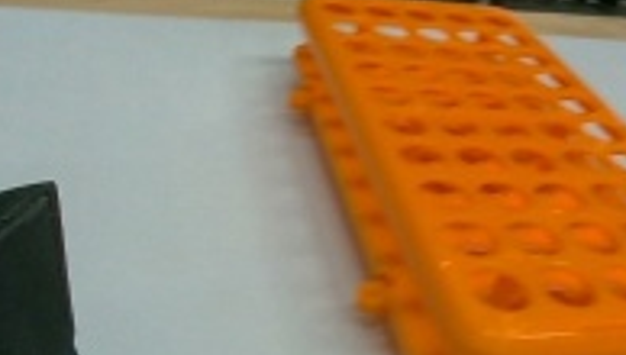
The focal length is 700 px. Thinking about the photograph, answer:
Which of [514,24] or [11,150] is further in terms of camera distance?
[514,24]

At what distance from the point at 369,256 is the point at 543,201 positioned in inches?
2.56

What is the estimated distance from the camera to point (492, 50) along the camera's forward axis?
0.347 metres

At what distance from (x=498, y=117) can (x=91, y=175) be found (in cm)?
17.0

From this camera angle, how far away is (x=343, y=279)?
0.265 m

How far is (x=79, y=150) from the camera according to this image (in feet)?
1.014

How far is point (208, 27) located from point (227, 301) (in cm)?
23.4

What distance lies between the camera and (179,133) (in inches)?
13.01

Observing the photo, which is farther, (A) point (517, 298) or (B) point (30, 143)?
(B) point (30, 143)

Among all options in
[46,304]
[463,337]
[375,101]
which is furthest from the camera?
[375,101]

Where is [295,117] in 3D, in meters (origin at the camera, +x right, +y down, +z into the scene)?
(-0.009, -0.030, 0.359)

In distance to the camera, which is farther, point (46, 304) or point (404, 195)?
point (404, 195)

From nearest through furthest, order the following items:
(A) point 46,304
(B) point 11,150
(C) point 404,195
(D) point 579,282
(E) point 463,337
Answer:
1. (A) point 46,304
2. (E) point 463,337
3. (D) point 579,282
4. (C) point 404,195
5. (B) point 11,150

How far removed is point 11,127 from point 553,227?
23.3cm

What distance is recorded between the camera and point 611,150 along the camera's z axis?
28.0cm

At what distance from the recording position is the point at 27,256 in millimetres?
81

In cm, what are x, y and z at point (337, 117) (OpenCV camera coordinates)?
(1.1, -2.6, 31.3)

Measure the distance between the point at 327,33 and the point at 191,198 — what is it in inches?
3.99

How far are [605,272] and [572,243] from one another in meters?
0.015

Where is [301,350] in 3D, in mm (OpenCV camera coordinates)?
(-4, 58, 234)

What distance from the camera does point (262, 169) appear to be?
1.041 ft

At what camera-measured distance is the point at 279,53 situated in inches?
16.44

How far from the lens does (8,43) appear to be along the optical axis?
377 millimetres
